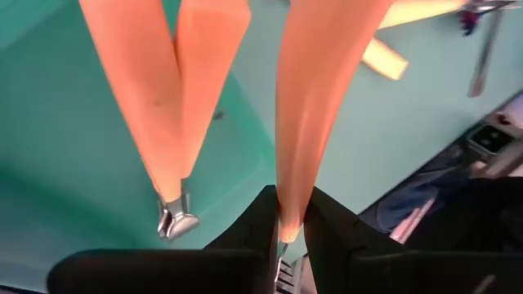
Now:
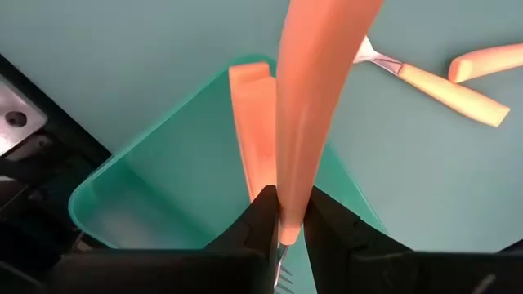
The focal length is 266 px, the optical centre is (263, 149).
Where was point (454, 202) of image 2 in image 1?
[362, 153]
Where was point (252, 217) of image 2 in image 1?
on the gripper
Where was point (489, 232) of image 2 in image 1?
[387, 175]
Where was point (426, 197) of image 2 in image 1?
[340, 151]
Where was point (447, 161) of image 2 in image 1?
[358, 115]
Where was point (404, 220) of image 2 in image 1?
[320, 175]
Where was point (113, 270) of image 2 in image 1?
on the gripper
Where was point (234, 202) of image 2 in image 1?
[134, 180]
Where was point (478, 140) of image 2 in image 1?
[383, 93]
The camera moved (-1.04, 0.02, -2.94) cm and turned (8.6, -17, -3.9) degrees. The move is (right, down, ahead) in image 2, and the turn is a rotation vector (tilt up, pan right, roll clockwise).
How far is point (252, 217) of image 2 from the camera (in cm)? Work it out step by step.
Match in image 1: it moves with the camera, so can't triangulate
Estimated depth ≈ 7.5 cm
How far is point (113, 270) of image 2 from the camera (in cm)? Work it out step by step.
Match in image 1: it moves with the camera, so can't triangulate
Estimated depth ≈ 3.6 cm
